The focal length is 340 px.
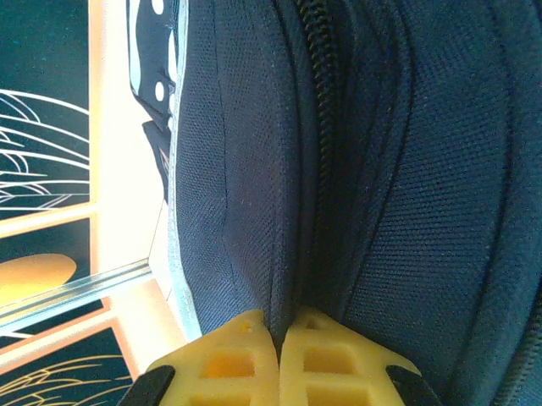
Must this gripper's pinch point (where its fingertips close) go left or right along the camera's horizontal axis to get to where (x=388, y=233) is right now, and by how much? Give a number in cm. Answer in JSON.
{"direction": "right", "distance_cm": 2.2}

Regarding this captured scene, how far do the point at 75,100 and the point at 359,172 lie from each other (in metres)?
0.405

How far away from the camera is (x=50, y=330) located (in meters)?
0.650

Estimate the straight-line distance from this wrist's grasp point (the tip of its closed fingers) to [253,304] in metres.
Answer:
0.014

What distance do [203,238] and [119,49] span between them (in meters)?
0.344

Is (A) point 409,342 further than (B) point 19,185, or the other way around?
(B) point 19,185

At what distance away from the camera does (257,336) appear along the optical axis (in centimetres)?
7.4

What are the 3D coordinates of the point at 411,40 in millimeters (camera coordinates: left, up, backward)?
(-26, 30, -61)

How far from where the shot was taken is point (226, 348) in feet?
0.229

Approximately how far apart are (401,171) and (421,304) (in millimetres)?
27

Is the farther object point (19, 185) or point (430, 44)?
point (19, 185)

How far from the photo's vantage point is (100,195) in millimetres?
522

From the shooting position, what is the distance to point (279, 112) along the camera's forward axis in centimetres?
6.9

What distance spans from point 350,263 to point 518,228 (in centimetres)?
3.2

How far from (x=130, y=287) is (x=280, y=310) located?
0.764 metres

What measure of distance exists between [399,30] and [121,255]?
0.736 metres

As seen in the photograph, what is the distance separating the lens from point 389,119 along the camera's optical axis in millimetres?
65

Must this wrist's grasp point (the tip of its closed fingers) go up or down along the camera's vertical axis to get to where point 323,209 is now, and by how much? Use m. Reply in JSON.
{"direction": "up", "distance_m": 0.034}

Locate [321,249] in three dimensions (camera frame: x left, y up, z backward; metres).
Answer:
(-0.012, -0.010, -0.079)

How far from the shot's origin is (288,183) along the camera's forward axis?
71 mm

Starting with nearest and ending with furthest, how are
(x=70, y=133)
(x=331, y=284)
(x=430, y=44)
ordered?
(x=430, y=44), (x=331, y=284), (x=70, y=133)

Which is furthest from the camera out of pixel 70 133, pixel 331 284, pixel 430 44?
pixel 70 133

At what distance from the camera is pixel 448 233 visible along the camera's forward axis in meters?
0.061

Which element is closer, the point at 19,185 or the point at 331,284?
the point at 331,284

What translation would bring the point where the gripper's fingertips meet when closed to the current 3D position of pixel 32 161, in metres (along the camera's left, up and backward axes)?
(0.296, 0.090, -0.315)

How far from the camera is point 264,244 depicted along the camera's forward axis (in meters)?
0.079

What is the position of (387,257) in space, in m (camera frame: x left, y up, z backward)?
(-0.024, -0.010, -0.068)
